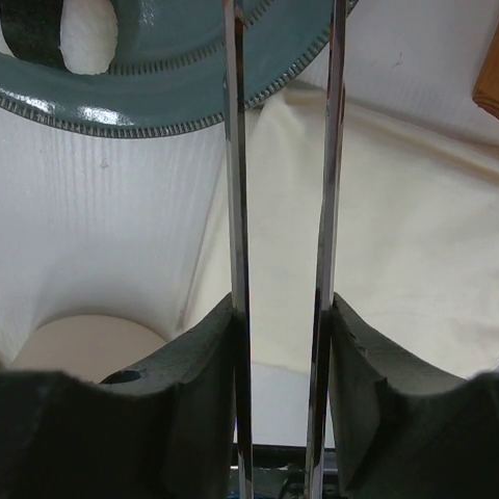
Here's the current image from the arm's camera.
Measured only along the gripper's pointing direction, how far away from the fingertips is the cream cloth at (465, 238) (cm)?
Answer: 7.4
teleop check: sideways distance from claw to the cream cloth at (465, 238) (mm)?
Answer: right by 106
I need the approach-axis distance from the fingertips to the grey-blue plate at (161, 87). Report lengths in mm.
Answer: 89
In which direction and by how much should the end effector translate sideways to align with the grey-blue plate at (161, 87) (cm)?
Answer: left by 5.4
